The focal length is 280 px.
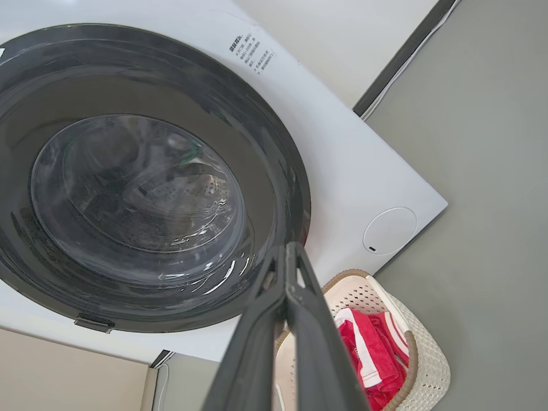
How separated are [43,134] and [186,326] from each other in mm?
384

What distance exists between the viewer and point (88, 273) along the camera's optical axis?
1.564 ft

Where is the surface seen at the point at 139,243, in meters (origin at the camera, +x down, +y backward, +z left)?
(0.069, -0.506, 0.244)

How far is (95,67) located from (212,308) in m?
0.407

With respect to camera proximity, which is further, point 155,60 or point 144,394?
point 144,394

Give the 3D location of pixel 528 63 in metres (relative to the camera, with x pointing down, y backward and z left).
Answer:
(-0.301, -0.566, -0.535)

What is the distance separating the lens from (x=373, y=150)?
1.560ft

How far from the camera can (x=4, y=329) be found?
1.246 metres

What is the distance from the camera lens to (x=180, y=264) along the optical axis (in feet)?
1.706

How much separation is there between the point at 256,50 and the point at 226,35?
40 millimetres

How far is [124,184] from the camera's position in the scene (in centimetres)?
45.2

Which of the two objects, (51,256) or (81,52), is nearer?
(81,52)

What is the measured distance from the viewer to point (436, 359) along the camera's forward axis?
1.185ft

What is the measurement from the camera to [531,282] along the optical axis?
0.379m

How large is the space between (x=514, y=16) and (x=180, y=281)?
38.83 inches

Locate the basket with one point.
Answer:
(426, 365)

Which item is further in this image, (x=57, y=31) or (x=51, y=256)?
(x=51, y=256)

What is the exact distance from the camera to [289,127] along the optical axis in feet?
1.399
